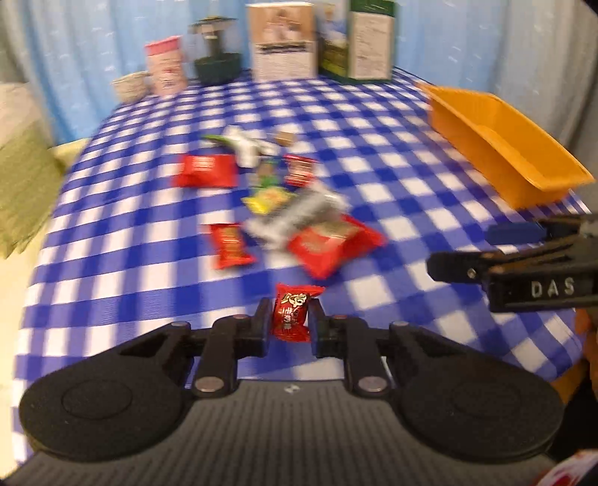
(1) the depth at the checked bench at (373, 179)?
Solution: ~30.0 cm
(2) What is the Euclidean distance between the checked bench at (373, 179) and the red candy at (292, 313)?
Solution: ~20.8 cm
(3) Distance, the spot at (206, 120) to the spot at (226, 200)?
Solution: ~21.3 cm
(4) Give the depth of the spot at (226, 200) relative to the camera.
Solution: ~28.0 cm
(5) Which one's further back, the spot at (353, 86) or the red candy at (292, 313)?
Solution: the spot at (353, 86)
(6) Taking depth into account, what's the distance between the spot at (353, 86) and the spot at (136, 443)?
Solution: ~61.7 cm
